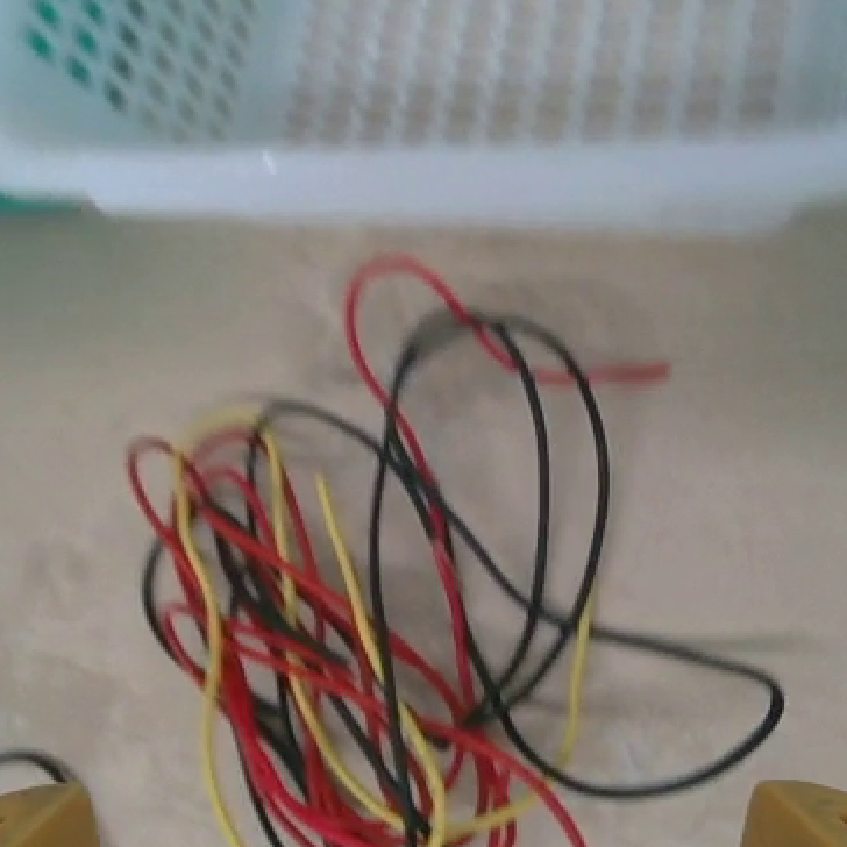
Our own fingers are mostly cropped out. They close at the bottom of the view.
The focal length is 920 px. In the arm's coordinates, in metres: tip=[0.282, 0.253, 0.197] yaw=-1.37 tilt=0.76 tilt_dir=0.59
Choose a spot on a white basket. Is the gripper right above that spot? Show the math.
White basket: at (687, 87)
Going straight down, the gripper lands at: (640, 749)
Offset right in the image ≈ 0.028 m
Offset up in the image ≈ 0.201 m
Image right, in the arm's axes = (cos(yaw), sin(yaw)) = (cos(-1.37), sin(-1.37)) = (0.199, -0.980)
Image up, in the arm's axes = (-sin(yaw), cos(yaw)) = (0.980, 0.199)
Move = offset right × image right + offset up × image up = 0.028 × (0.199, -0.980) + 0.201 × (0.980, 0.199) = (0.203, 0.013) m
New position = tip + move = (0.282, 0.253) + (0.203, 0.013) = (0.485, 0.266) m
Distance to move = √(0.203² + 0.013²) = 0.203 m
Lined up (within 0.02 m)? 0.203 ≥ 0.02, so no
